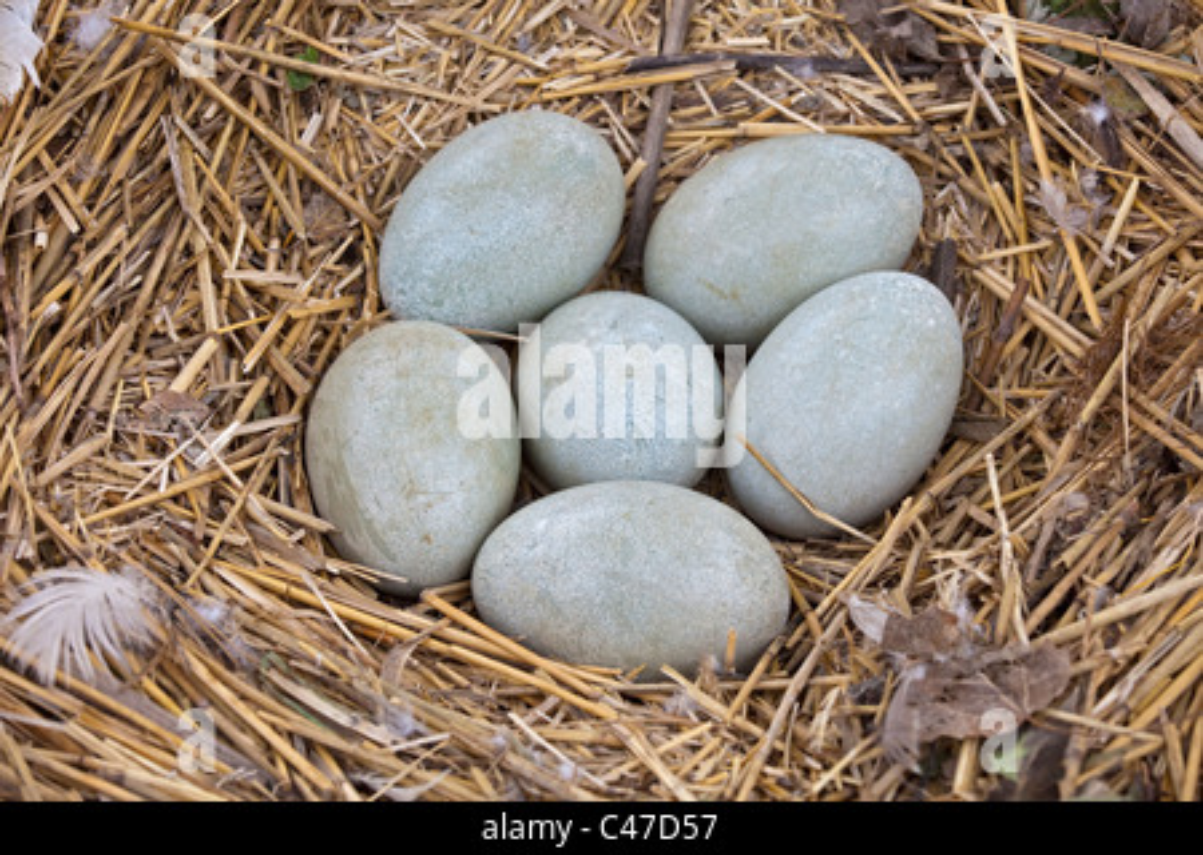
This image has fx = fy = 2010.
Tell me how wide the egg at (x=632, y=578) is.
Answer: Around 2.7 in.
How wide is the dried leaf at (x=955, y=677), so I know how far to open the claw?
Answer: Around 2.0 in.
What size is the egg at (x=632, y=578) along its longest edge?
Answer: Around 4.5 in.
